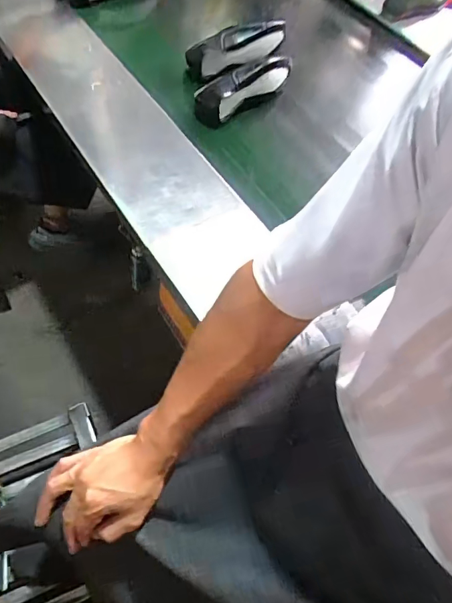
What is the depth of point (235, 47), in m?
1.124
